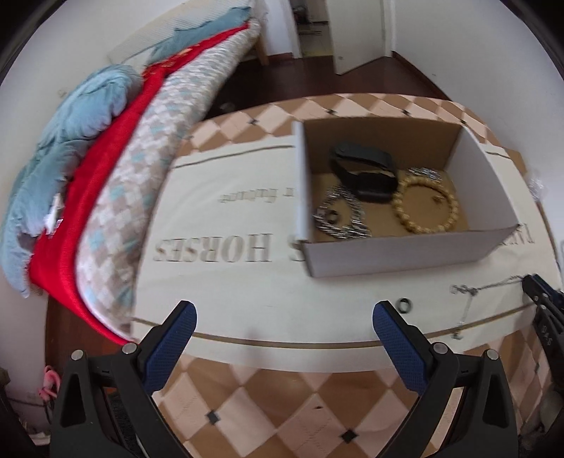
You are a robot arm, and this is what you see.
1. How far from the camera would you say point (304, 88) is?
115.3 centimeters.
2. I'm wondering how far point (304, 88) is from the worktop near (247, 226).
135.5 centimeters.
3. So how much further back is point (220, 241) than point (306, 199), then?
8.0 centimeters.
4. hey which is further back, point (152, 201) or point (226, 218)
Point (152, 201).
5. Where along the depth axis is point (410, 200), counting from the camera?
19.2 centimeters.
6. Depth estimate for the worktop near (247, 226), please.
21.8 centimeters.
